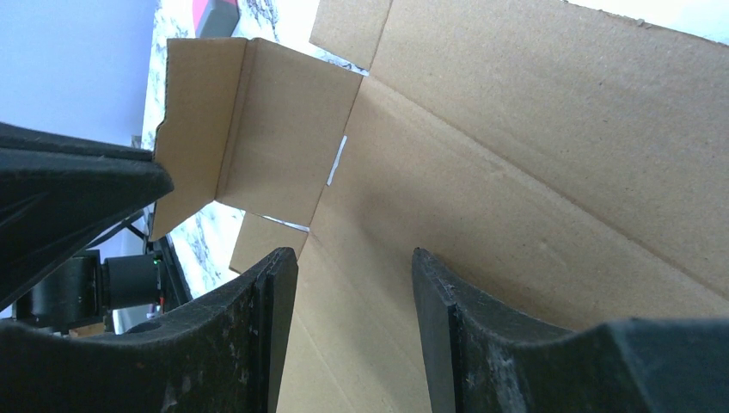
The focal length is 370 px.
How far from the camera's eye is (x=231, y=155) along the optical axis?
185mm

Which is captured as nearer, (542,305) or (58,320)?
(542,305)

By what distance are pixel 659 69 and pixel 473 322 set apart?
0.081m

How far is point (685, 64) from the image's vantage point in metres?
0.090

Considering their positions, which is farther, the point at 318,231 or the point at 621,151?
the point at 318,231

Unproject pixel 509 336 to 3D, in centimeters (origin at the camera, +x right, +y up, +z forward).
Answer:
(2.4, -2.1, 6.1)

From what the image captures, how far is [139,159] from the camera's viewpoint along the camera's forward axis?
0.137 metres

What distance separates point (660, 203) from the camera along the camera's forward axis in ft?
0.310

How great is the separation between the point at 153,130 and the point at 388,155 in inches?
18.96

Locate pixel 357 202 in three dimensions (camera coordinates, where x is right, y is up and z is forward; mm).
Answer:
(-5, 3, 185)

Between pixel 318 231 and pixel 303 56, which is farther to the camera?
pixel 318 231

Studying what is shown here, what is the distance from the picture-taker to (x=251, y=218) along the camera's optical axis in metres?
0.213

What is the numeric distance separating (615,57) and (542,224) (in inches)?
2.00

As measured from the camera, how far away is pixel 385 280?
0.562 feet

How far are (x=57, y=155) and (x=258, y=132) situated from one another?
3.26 inches

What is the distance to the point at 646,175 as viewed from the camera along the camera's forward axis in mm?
97

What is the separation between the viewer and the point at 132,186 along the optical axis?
0.432 feet
